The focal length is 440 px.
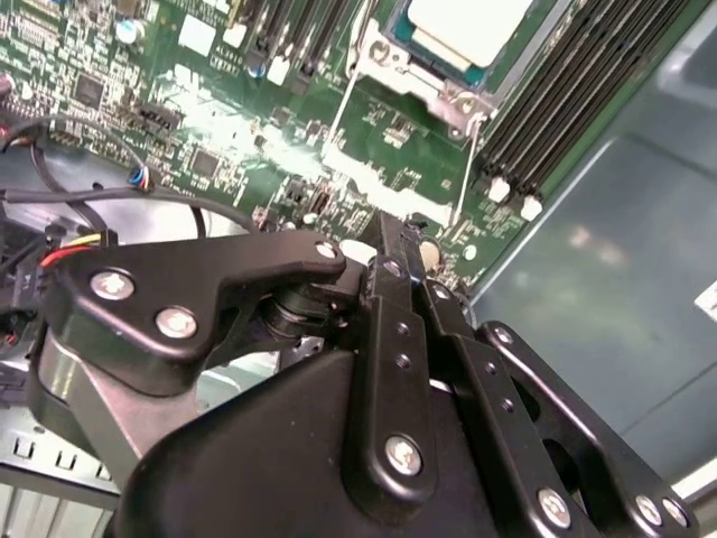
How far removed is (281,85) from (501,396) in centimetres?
16.9

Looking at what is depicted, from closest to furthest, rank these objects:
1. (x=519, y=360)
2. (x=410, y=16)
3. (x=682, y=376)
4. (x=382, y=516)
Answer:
(x=382, y=516) < (x=519, y=360) < (x=682, y=376) < (x=410, y=16)

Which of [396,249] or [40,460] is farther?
[40,460]

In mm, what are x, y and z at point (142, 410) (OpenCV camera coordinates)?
(-31, 21, 65)

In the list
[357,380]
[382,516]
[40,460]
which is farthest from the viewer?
[40,460]

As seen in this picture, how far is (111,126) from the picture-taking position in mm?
209

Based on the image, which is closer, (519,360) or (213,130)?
(519,360)

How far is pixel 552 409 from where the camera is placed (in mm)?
102

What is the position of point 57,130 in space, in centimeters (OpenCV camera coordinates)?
(-14.2, -6.5, 20.9)

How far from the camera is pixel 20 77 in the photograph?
197 mm

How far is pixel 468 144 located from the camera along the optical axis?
21.7 cm

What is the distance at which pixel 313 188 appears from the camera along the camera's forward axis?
8.95 inches

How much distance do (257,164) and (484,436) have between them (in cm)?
17.9

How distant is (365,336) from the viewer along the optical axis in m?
0.09

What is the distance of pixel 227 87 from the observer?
0.659 ft

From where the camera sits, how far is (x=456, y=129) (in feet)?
0.70

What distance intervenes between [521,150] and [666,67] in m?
0.07

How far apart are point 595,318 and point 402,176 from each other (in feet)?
0.36

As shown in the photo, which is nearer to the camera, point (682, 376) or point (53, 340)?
point (53, 340)

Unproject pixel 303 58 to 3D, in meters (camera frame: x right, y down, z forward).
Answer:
(-0.023, -0.089, 0.189)

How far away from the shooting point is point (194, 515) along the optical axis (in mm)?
49

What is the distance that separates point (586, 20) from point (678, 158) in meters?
0.07
